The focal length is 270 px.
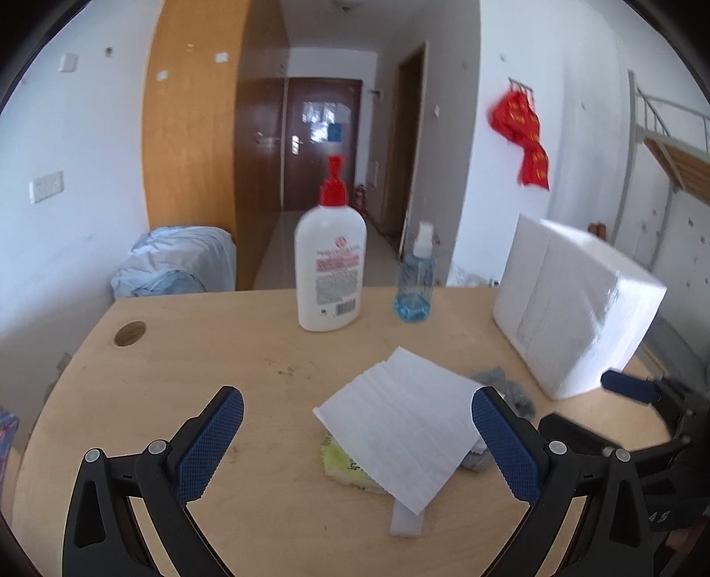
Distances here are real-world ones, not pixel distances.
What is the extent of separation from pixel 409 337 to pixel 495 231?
4.994ft

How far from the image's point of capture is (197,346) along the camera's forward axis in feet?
0.93

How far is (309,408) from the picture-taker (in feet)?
0.77

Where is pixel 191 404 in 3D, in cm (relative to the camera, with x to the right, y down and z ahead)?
(-15.9, 9.2, 21.6)

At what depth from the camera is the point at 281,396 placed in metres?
0.24

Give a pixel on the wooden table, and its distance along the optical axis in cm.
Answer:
(186, 355), 27.0 cm

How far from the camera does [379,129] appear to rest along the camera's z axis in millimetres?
2780

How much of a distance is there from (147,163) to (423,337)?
1.67 metres

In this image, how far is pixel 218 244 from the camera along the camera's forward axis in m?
1.23

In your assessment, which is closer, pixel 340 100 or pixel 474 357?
pixel 474 357

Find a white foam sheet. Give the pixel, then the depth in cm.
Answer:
[401,423], 19.9 cm

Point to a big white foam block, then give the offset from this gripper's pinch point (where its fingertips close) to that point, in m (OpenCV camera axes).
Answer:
(572, 306), offset (0.219, -0.038, 0.084)

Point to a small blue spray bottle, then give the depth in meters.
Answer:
(417, 279), 0.332 meters

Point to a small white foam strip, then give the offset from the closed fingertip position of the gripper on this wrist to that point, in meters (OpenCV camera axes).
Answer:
(406, 519), offset (0.035, 0.112, 0.015)

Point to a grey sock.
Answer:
[510,391]

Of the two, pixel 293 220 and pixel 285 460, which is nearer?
pixel 285 460

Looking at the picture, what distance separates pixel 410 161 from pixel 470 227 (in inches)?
49.60

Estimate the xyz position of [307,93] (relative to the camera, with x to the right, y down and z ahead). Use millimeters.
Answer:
(-672, -2915, 2803)

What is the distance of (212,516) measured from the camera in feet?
0.44

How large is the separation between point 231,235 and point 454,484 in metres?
1.54

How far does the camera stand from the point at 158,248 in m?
1.10

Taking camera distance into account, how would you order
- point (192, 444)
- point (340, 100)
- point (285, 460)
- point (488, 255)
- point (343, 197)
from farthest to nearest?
point (340, 100), point (488, 255), point (343, 197), point (285, 460), point (192, 444)

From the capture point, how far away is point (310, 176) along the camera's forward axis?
11.475 ft
